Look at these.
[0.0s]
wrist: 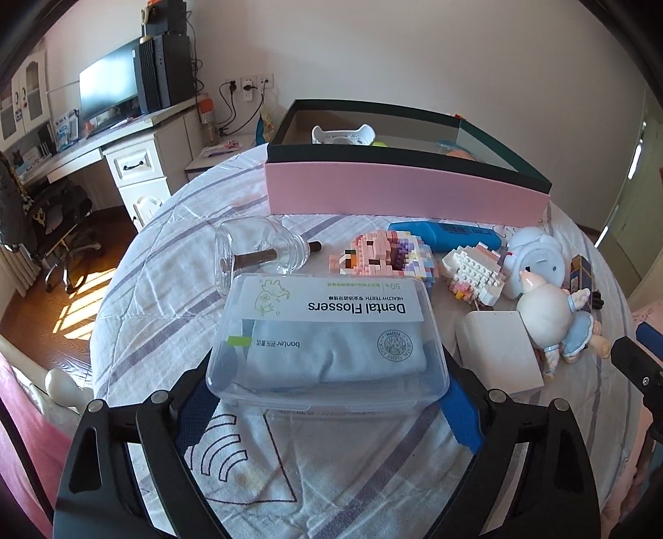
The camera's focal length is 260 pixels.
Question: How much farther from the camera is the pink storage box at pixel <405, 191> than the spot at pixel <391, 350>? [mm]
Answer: by 105 millimetres

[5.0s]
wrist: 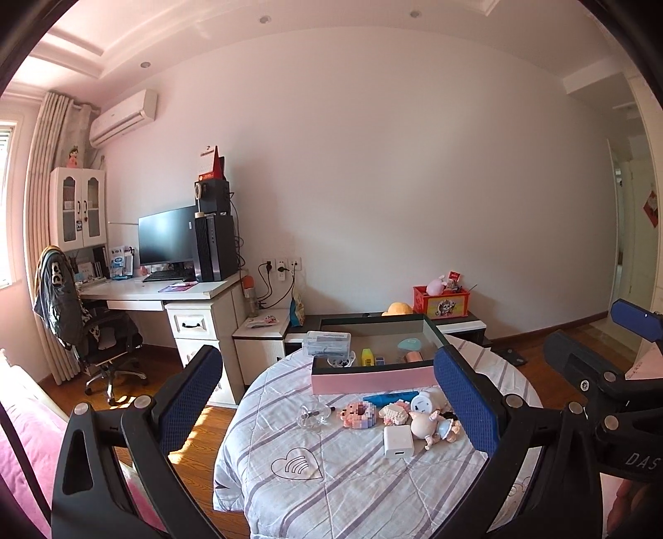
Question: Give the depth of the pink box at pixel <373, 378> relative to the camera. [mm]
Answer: That's 423 millimetres.

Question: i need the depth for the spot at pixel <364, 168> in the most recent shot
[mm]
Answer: Approximately 1498 millimetres.

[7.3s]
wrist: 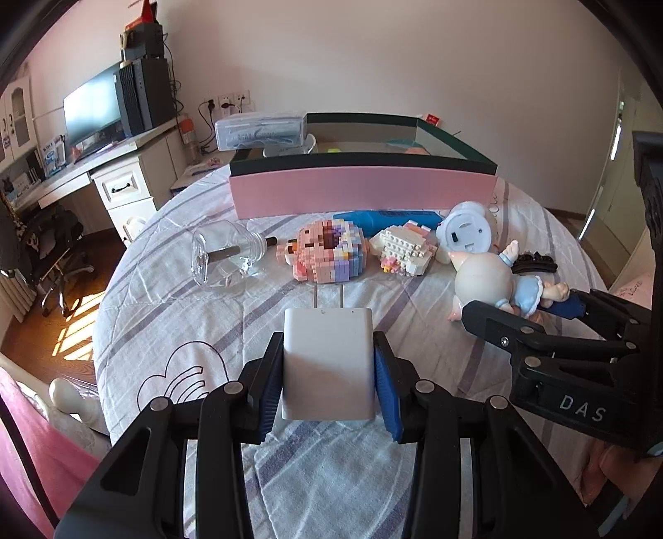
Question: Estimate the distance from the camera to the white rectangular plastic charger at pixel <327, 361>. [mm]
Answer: Its depth is about 101 millimetres.

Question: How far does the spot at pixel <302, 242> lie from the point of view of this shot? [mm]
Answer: It's 172 millimetres away.

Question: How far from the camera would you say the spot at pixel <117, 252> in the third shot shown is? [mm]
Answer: Around 1293 millimetres.

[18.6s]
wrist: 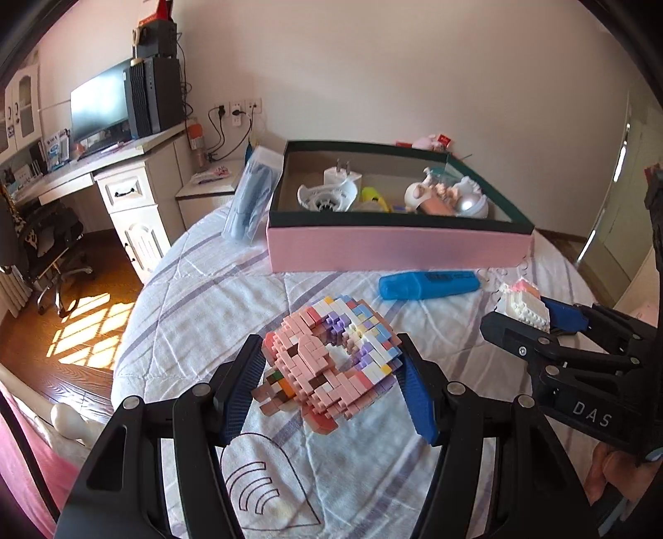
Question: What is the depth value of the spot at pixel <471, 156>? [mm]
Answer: Estimated at 1301 millimetres.

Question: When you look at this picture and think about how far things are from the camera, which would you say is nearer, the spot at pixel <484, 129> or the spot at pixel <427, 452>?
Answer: The spot at pixel <427, 452> is in front.

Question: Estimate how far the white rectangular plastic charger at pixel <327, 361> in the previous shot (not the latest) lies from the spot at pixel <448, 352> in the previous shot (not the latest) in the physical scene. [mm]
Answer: Close to 76 millimetres.

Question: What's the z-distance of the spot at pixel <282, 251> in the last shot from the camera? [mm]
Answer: About 207 millimetres from the camera.

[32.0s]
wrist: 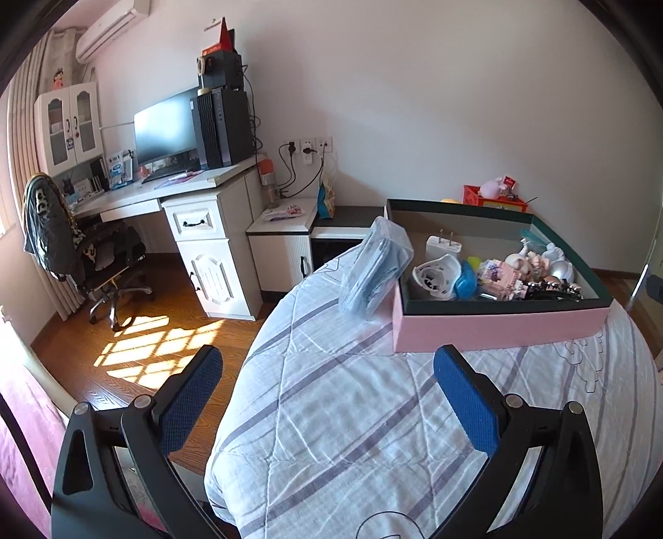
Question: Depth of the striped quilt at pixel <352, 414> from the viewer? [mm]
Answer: The camera is 163 millimetres from the striped quilt at pixel <352, 414>.

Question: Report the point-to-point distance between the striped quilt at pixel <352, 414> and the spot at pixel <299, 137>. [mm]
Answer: I get 1316 millimetres.

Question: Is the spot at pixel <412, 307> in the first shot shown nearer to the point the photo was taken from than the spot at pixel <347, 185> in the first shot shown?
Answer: yep

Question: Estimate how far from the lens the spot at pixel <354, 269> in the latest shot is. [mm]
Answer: It's about 236 millimetres away.

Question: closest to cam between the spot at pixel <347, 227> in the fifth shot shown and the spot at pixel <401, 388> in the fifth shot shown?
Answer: It looks like the spot at pixel <401, 388> in the fifth shot shown is nearer.

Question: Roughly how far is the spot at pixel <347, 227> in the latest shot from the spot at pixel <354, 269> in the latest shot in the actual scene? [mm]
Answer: 933 millimetres or so.

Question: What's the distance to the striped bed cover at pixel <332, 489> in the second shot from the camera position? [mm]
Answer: Maybe 226 millimetres.

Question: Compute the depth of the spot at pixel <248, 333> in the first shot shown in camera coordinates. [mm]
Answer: Roughly 86 millimetres from the viewpoint.

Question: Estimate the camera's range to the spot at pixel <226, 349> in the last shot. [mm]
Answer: 1092 millimetres, roughly.

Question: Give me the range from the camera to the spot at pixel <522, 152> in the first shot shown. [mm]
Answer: The depth is 1205 millimetres.

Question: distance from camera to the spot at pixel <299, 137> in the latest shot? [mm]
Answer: Roughly 1190 millimetres from the viewpoint.

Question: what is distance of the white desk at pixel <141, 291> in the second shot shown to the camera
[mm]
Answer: About 1219 millimetres from the camera.

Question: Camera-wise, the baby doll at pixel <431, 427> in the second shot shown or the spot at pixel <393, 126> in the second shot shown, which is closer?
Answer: The baby doll at pixel <431, 427> in the second shot shown, it seems.

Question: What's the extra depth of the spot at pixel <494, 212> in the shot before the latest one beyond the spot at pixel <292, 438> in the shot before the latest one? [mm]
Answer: Roughly 156 millimetres.

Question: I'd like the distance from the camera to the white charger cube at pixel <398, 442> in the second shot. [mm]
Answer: 280 millimetres.

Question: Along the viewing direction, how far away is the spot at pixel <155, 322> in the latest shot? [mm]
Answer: The camera is 1236 millimetres from the spot at pixel <155, 322> in the latest shot.

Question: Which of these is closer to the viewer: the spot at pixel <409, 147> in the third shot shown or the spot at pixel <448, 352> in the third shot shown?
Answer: the spot at pixel <448, 352> in the third shot shown

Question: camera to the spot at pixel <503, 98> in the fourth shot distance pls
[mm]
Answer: Maybe 1016 millimetres.

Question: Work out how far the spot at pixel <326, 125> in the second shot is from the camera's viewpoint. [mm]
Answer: Approximately 1459 millimetres.

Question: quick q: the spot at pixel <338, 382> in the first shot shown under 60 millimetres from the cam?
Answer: nope

